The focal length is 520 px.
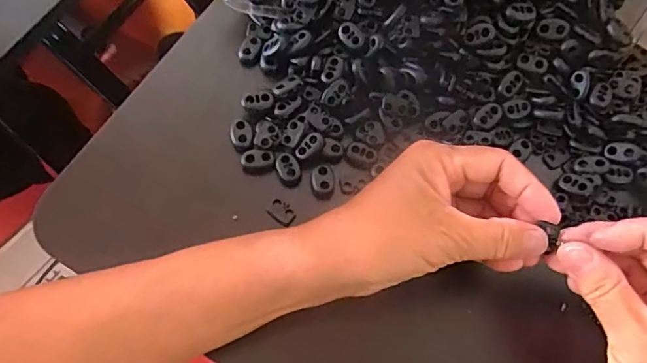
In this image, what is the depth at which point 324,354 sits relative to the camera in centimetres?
32.7

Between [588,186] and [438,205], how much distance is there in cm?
13.8

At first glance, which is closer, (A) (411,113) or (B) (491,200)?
(B) (491,200)

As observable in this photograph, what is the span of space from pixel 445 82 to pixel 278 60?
115 millimetres

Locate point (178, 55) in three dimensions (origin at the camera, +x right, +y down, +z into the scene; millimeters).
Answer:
(-103, -89, 367)

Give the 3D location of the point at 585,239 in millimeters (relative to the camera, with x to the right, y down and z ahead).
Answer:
(133, 30, 261)

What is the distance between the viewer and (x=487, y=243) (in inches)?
10.21

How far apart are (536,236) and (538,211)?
0.013 m

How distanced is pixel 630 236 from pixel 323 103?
19.2cm

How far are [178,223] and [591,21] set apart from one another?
30.3 cm

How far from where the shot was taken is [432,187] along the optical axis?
0.265m

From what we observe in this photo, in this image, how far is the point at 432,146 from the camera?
0.275 meters

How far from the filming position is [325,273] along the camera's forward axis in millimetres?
252

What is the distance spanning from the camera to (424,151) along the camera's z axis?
0.275 meters

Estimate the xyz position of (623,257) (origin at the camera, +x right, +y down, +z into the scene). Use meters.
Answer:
(0.162, 0.041, 0.278)

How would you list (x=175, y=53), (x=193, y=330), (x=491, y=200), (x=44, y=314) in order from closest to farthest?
(x=44, y=314), (x=193, y=330), (x=491, y=200), (x=175, y=53)

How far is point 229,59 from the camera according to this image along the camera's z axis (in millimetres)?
370

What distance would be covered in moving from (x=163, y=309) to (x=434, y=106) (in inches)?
8.65

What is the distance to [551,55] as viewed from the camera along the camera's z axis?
13.89 inches

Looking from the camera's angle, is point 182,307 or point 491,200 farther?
point 491,200

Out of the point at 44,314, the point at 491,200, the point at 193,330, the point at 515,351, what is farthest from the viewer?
the point at 515,351

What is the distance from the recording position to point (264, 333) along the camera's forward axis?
317mm

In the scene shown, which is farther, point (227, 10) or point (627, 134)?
point (227, 10)
